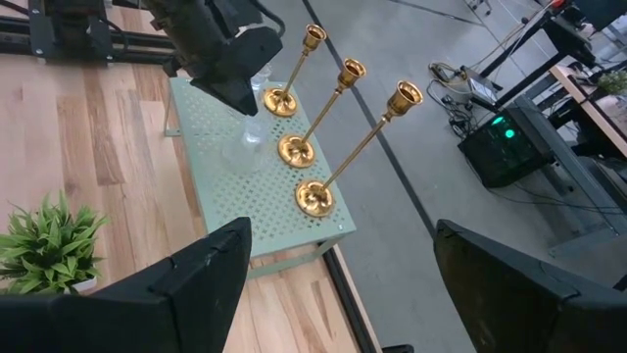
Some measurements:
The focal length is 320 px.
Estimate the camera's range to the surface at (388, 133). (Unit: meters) 2.42 m
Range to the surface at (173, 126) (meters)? 0.64 m
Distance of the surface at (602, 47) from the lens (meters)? 2.36 m
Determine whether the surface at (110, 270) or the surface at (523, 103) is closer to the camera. the surface at (110, 270)
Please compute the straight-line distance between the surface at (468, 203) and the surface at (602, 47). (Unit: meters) 1.53 m
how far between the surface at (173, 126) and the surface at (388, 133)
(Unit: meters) 1.99 m
